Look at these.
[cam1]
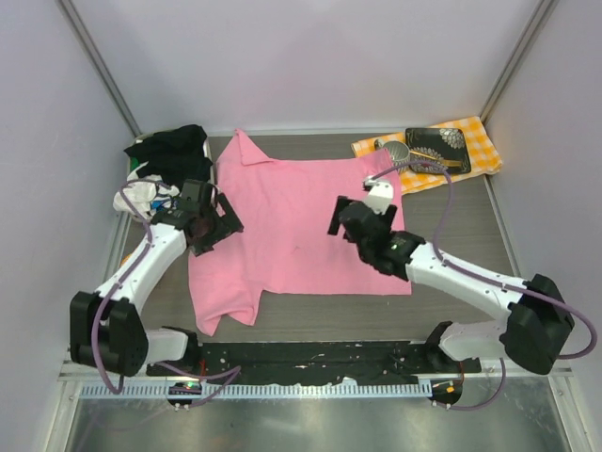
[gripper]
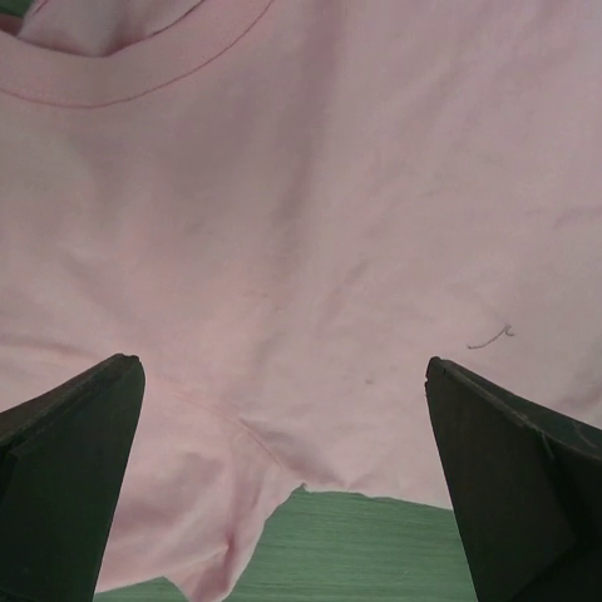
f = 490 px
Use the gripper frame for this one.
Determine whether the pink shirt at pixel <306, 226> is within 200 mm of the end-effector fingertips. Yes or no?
yes
